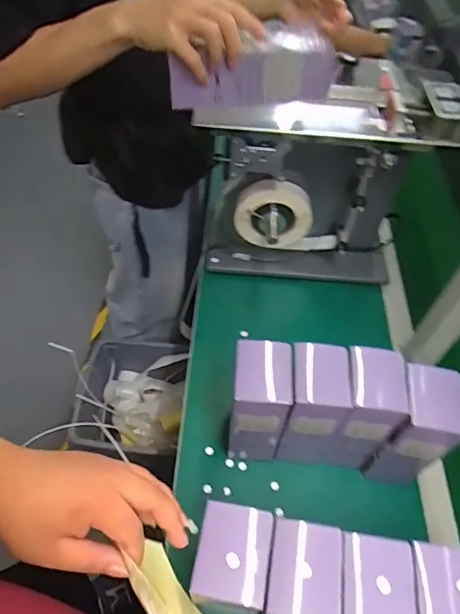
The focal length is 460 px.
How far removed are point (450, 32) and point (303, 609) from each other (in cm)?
169.8

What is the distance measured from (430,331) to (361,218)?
0.246m

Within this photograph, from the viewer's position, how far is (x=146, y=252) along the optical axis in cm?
98.4

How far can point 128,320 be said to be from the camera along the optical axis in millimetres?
1149

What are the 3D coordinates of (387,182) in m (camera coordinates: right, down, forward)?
(0.258, -0.205, 0.757)

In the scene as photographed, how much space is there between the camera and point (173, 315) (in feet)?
3.851

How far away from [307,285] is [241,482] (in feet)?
1.250

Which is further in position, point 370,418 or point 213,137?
point 213,137

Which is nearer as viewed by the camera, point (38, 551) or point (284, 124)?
point (38, 551)

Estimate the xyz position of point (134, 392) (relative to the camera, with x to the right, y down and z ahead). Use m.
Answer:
(-0.233, 0.208, 1.127)

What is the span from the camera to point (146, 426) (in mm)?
1133

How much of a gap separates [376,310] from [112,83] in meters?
0.580

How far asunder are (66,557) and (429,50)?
1.620 m

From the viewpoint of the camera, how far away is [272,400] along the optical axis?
51.4cm

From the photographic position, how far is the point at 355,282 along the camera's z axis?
2.860ft

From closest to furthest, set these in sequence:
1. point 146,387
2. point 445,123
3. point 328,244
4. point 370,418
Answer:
1. point 370,418
2. point 445,123
3. point 328,244
4. point 146,387

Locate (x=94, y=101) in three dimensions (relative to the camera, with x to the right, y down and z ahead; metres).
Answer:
(-0.201, -0.306, 0.685)

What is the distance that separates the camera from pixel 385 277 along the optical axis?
0.882 metres

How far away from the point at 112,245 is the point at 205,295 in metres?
0.239

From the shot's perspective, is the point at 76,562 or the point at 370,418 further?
the point at 370,418

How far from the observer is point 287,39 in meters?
0.543

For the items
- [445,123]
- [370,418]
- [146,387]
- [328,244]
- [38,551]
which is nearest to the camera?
[38,551]

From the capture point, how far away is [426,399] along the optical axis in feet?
1.729
